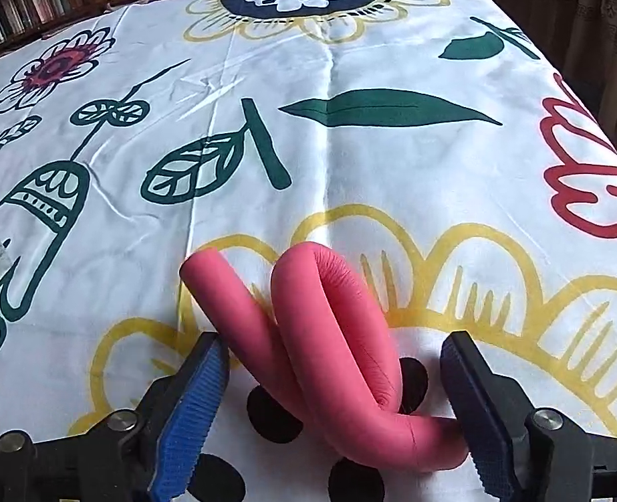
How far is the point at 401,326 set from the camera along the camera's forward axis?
0.128 meters

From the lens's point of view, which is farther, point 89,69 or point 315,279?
point 89,69

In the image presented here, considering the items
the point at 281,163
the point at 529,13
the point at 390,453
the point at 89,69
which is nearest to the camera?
the point at 390,453

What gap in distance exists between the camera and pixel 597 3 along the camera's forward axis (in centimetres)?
82.0

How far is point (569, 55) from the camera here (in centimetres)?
99.6

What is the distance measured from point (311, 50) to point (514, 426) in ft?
0.838

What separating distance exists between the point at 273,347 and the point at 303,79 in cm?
17.8

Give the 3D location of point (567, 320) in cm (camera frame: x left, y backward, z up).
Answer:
(-8.9, -12.1, -2.5)

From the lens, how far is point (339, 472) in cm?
10.5

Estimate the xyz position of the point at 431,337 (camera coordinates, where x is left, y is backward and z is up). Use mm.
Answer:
(-38, -124, -27)

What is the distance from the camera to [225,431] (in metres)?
0.116

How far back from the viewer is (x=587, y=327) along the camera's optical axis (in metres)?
0.117

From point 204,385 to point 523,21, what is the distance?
1.542 meters

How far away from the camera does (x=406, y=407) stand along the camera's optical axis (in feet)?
0.374

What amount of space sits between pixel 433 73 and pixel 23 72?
416mm

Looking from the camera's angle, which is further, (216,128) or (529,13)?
(529,13)

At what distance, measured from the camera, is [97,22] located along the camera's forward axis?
15.06 inches

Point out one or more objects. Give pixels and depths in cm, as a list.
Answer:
- bent pink foam tube (335, 349): 9.5 cm
- floral tablecloth (369, 81): 22.2 cm
